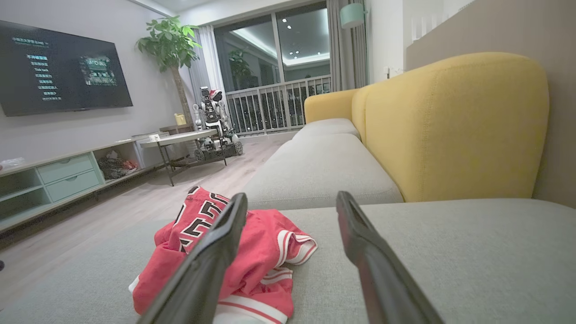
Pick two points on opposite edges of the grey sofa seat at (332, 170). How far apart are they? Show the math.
True size ≈ 50.0 cm
Edges: (254, 175), (381, 167)
Size in the image = √((381 − 254)² + (175 − 167)²) = 127 px
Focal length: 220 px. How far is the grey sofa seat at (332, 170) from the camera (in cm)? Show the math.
Depth = focal length × true size / size in the image = 220 × 50.0 / 127 = 86.6 cm
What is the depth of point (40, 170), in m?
1.605
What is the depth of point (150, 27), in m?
2.942
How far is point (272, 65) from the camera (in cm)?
396.3
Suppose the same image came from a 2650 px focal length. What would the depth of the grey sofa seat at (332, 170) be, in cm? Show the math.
Depth = focal length × true size / size in the image = 2650 × 50.0 / 127 = 1043.3 cm
